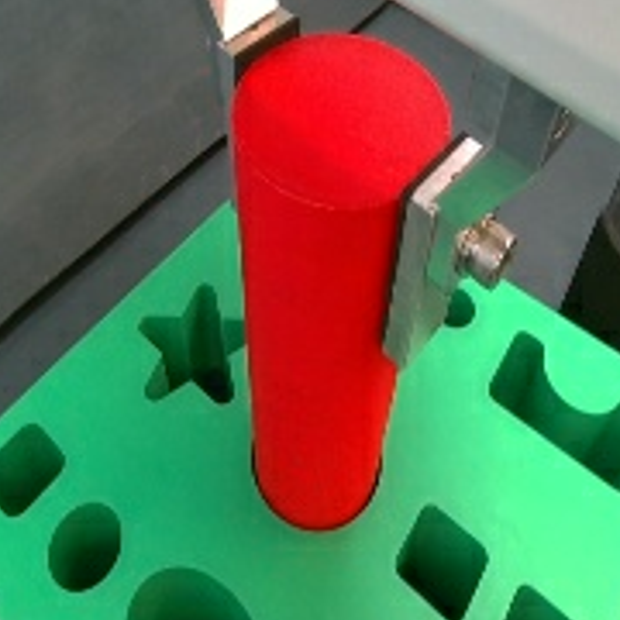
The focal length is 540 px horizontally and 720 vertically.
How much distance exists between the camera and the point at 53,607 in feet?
0.588

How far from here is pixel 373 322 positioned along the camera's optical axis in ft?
0.442

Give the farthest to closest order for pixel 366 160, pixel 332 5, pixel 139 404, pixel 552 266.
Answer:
pixel 332 5 > pixel 552 266 > pixel 139 404 > pixel 366 160

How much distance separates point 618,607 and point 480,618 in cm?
5.0

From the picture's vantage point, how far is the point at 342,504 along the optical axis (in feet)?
0.612

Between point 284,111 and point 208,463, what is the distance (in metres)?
0.120

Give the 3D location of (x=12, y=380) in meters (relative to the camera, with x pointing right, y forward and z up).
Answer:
(-0.166, 0.293, -0.029)

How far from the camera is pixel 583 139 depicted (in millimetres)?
435

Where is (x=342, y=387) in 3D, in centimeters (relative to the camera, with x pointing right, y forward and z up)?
(0.9, 14.6, -1.6)

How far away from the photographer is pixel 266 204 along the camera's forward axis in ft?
0.390

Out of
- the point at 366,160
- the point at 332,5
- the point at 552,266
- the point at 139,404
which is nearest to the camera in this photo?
the point at 366,160

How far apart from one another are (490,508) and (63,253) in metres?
0.269

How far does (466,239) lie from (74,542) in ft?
0.570

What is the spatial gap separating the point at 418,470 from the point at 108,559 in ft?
0.429

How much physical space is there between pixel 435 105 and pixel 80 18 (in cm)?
30.0

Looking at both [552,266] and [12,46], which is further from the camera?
[552,266]

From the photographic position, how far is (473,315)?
0.259 meters

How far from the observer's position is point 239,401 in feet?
0.737

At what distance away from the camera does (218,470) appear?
8.19 inches

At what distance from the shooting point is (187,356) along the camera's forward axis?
0.261 m

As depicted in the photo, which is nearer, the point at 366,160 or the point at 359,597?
the point at 366,160

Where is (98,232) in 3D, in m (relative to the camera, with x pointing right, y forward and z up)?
(-0.136, 0.347, 0.037)

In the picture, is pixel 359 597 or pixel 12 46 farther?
pixel 12 46
